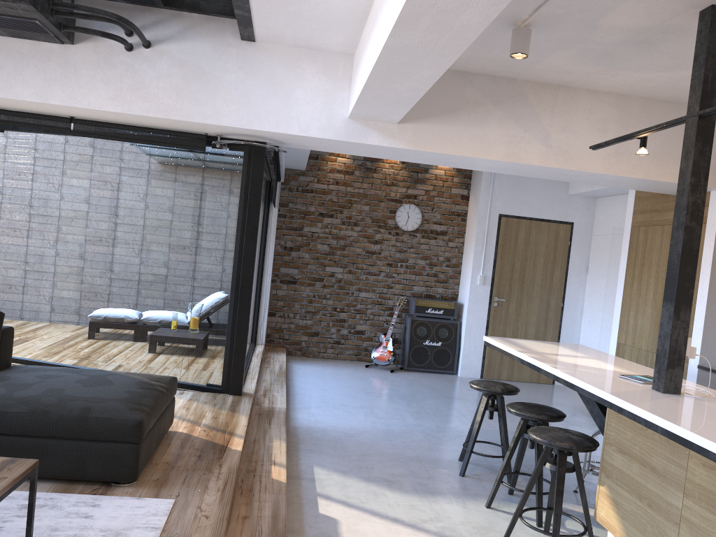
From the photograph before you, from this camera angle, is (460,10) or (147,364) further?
(147,364)

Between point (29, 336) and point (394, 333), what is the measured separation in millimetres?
4434

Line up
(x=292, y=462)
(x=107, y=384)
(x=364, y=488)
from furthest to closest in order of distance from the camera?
(x=292, y=462) > (x=364, y=488) > (x=107, y=384)

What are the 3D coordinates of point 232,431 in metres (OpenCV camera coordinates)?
(-0.82, 1.01, 4.07)

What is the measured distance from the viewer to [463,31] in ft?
8.47

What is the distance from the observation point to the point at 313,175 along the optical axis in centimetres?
806

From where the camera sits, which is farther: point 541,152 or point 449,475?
point 541,152

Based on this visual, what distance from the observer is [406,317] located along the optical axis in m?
8.12

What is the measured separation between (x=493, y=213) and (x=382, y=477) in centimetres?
463

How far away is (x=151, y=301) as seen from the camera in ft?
16.9

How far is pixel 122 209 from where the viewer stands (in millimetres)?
5197

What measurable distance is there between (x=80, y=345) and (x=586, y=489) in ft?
13.7

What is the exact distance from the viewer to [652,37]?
3.57m

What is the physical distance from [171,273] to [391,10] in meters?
3.17

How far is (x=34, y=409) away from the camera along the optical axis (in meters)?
2.97

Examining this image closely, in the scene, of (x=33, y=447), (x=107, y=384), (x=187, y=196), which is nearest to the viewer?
(x=33, y=447)

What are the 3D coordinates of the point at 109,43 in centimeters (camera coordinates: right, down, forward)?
(-172, -162, 428)

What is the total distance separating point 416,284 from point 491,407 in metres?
4.06

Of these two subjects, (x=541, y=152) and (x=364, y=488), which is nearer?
(x=364, y=488)

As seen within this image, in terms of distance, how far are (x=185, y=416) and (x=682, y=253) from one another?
3253 mm

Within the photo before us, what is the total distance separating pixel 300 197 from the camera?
8.05 meters

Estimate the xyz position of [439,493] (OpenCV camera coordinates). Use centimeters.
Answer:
(51, 136, 391)

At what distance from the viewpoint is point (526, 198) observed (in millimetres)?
7930
